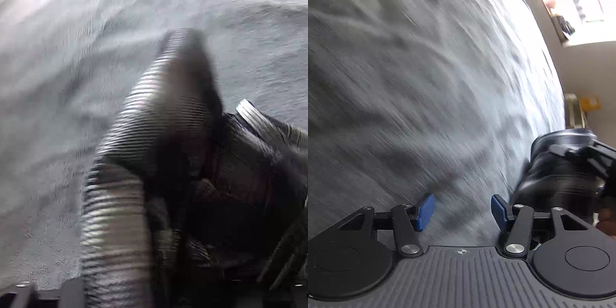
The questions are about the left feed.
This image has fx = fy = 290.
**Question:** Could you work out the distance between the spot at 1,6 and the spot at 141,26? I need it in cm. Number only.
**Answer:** 60

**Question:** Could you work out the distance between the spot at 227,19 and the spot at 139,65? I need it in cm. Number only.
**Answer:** 15

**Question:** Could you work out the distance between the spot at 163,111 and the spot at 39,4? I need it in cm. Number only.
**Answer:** 70

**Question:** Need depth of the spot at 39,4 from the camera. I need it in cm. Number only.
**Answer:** 61

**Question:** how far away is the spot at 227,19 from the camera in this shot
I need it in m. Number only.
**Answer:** 0.38

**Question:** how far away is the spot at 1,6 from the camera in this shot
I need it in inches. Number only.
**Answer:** 29

